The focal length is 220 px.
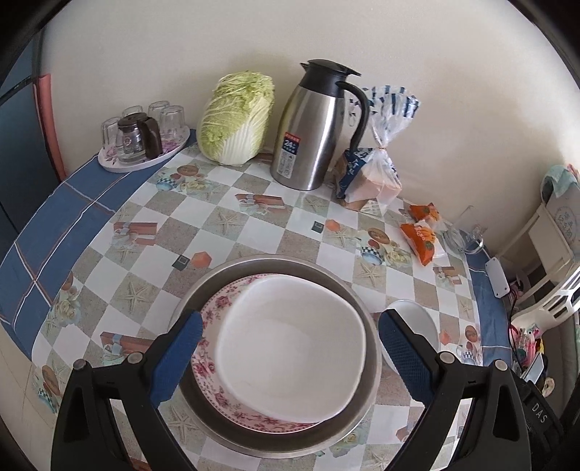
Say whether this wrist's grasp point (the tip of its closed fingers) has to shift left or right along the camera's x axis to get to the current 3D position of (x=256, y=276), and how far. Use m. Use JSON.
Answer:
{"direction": "left", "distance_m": 0.038}

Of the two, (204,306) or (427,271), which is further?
(427,271)

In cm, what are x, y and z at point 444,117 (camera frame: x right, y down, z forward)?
(37.0, -31.3, 36.4)

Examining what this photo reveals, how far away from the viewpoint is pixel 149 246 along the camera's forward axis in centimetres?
30.6

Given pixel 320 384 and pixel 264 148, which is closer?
pixel 320 384

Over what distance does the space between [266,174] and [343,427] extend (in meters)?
0.48

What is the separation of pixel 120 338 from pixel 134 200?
266 millimetres

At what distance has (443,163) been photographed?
44.7cm

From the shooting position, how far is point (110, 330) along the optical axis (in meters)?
0.21

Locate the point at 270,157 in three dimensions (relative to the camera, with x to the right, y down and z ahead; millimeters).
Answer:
(-46, -231, 529)

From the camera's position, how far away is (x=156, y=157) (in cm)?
42.0

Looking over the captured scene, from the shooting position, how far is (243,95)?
1.054 ft

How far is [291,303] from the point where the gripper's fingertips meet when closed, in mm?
54

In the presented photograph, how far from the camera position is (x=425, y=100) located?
353mm

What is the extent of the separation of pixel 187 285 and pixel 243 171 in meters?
0.29

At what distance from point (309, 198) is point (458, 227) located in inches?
16.14

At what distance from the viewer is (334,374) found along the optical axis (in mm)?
153

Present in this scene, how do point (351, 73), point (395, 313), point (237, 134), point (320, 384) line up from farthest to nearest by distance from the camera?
point (237, 134) > point (351, 73) > point (320, 384) > point (395, 313)

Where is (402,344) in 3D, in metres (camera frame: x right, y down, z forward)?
(0.050, 0.042, 0.083)

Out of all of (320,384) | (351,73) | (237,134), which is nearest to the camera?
(320,384)

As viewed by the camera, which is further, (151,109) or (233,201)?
(151,109)

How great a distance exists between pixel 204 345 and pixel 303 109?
401mm

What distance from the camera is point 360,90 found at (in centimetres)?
30.5

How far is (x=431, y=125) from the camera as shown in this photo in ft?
1.28

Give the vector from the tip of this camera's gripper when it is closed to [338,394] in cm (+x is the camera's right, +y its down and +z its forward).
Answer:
(3.7, 7.3, 0.5)

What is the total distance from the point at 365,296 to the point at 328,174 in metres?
0.34

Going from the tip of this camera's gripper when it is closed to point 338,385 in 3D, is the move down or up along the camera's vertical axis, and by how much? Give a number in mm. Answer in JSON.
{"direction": "down", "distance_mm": 69}
